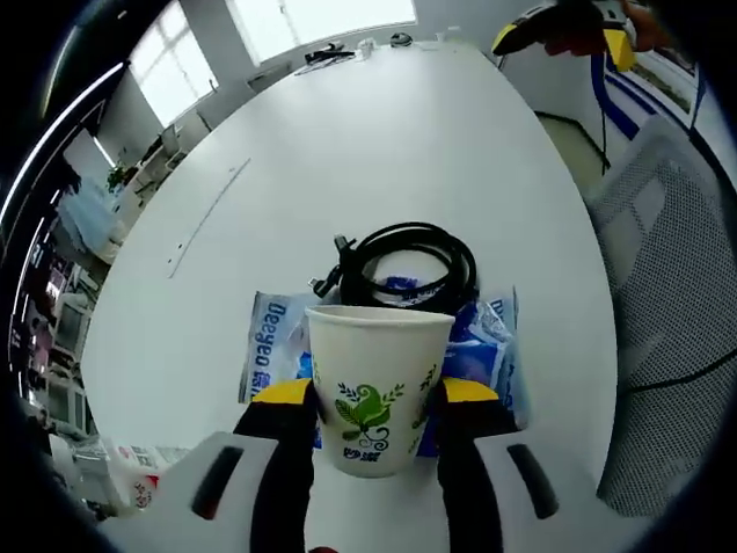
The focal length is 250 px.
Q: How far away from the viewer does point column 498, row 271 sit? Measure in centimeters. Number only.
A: 18.6
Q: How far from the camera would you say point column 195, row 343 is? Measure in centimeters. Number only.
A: 22.6
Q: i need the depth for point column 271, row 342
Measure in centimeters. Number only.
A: 18.3
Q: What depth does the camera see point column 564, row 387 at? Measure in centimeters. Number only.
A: 12.4
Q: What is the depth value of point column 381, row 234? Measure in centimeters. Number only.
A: 21.7
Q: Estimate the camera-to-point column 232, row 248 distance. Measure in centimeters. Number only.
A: 28.5
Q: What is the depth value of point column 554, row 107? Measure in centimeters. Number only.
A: 143.3
